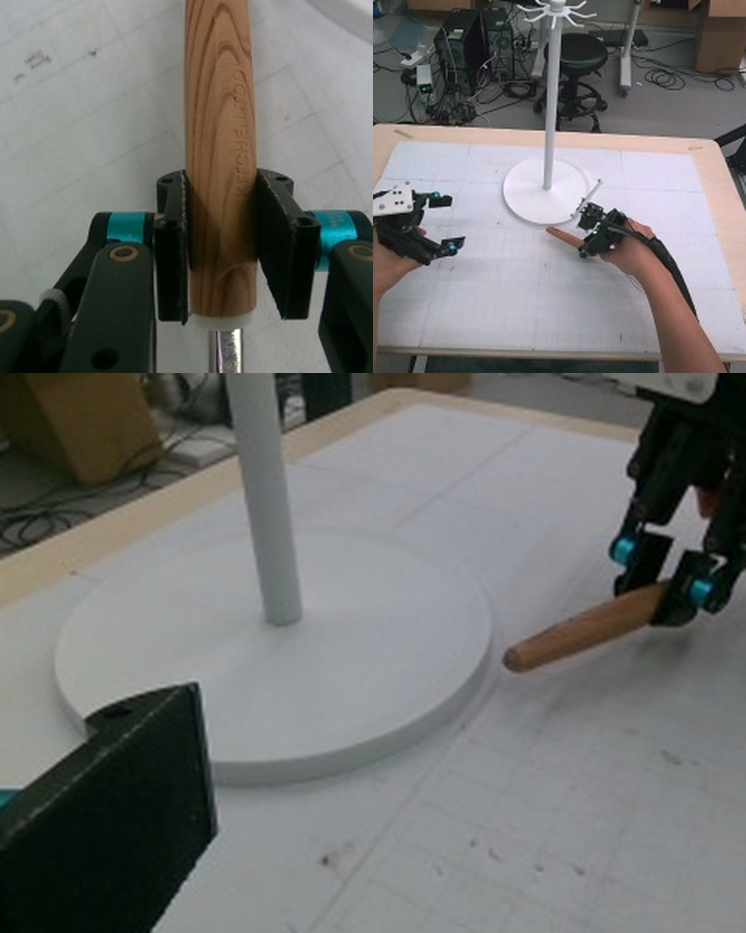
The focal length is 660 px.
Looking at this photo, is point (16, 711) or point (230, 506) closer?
point (16, 711)

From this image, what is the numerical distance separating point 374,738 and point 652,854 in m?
0.114

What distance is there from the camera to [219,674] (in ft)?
1.012

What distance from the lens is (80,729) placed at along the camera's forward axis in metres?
0.289

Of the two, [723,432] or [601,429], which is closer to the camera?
[723,432]

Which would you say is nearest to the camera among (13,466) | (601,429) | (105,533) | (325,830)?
(325,830)

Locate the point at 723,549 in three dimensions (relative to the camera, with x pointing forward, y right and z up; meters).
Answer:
(0.292, 0.164, 0.049)

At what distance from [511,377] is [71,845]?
3.393 m

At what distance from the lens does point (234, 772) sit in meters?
0.260

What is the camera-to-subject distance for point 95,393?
2039 mm

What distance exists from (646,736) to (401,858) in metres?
0.124

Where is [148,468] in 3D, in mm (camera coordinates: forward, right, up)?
(2244, -708, 586)

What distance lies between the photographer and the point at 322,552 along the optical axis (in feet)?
1.324

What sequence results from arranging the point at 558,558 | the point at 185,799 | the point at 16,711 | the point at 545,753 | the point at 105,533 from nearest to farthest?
the point at 185,799 → the point at 545,753 → the point at 16,711 → the point at 558,558 → the point at 105,533

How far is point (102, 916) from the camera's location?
7.2 centimetres

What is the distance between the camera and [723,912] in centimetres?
20.4

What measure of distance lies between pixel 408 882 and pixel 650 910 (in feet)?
0.266

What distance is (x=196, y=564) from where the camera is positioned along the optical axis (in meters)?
0.397

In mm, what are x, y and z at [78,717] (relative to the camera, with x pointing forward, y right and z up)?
(288, -120, -27)

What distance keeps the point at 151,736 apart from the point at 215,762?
17.9 centimetres

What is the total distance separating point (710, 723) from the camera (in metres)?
0.283

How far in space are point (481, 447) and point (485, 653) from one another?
0.347 metres

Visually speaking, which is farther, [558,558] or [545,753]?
[558,558]
